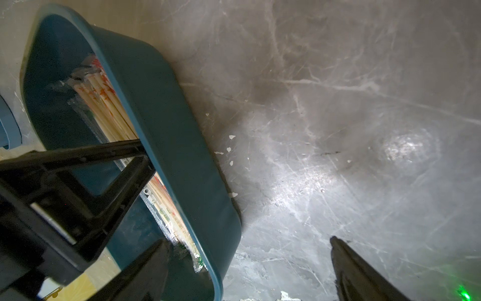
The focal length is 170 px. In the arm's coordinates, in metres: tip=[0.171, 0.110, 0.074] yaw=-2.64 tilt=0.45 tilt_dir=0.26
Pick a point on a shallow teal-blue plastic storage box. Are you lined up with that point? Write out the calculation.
Shallow teal-blue plastic storage box: pixel (64, 38)
Spot straight below the gripper: (276, 184)
Gap right in the picture ≈ -0.162 m
Gap up in the picture ≈ 0.110 m
Picture right, in the arm's axes = (cos(yaw), sin(yaw)) = (cos(-2.64), sin(-2.64)) = (-0.877, -0.481)
Picture up, in the arm's axes = (-sin(yaw), cos(yaw)) = (0.481, -0.877)
Move = gap right × picture right + gap up × picture up = -0.162 × (-0.877, -0.481) + 0.110 × (0.481, -0.877) = (0.195, -0.019) m
Goal = tip + move = (0.171, 0.110) + (0.195, -0.019) = (0.366, 0.091) m
Distance to move = √(0.195² + (-0.019)²) = 0.196 m
Lined up (within 0.02 m)? 0.196 ≥ 0.02, so no
